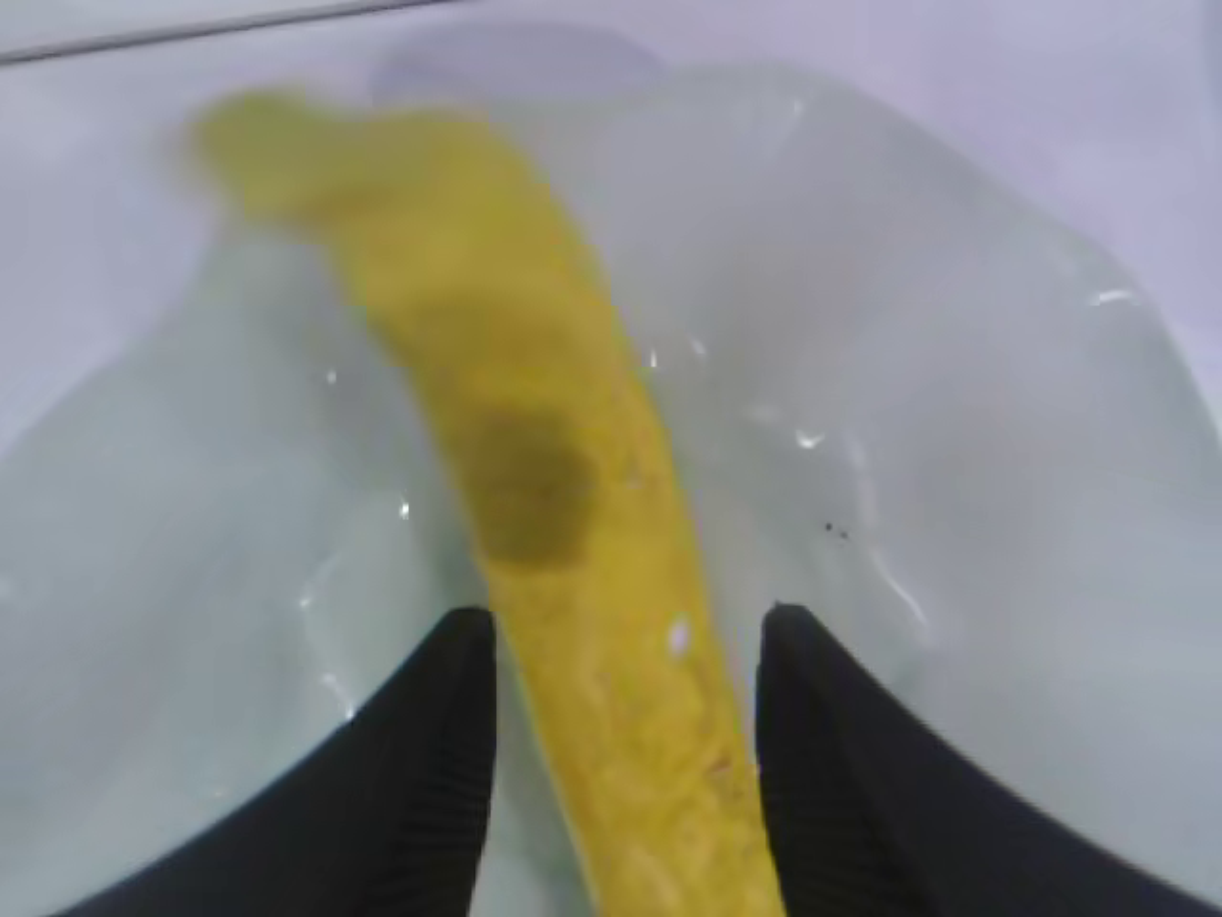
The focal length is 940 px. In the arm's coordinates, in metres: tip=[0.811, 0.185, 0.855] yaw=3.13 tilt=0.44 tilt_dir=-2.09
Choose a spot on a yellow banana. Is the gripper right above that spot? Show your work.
Yellow banana: at (573, 535)
Going straight down, the gripper lands at: (575, 617)
Error right in the picture ≈ -0.001 m
Error up in the picture ≈ 0.013 m
Picture right, in the arm's axes = (cos(yaw), sin(yaw)) = (cos(3.13), sin(3.13)) = (-1.000, 0.012)
Picture up, in the arm's axes = (-sin(yaw), cos(yaw)) = (-0.012, -1.000)
Move = error right × picture right + error up × picture up = -0.001 × (-1.000, 0.012) + 0.013 × (-0.012, -1.000) = (0.001, -0.013) m
New position = tip + move = (0.811, 0.185) + (0.001, -0.013) = (0.812, 0.172) m
Distance to move = √(0.001² + (-0.013)²) = 0.013 m
Lined up (within 0.02 m)? 0.013 < 0.02, so yes
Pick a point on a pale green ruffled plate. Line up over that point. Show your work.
Pale green ruffled plate: at (917, 383)
Going straight down, the gripper lands at: (575, 617)
Error right in the picture ≈ 0.082 m
Error up in the picture ≈ 0.043 m
Picture right, in the arm's axes = (cos(yaw), sin(yaw)) = (cos(3.13), sin(3.13)) = (-1.000, 0.012)
Picture up, in the arm's axes = (-sin(yaw), cos(yaw)) = (-0.012, -1.000)
Move = error right × picture right + error up × picture up = 0.082 × (-1.000, 0.012) + 0.043 × (-0.012, -1.000) = (-0.083, -0.042) m
New position = tip + move = (0.811, 0.185) + (-0.083, -0.042) = (0.728, 0.143) m
Distance to move = √((-0.083)² + (-0.042)²) = 0.093 m
Lined up to begin with (within 0.02 m)? 0.093 ≥ 0.02, so no
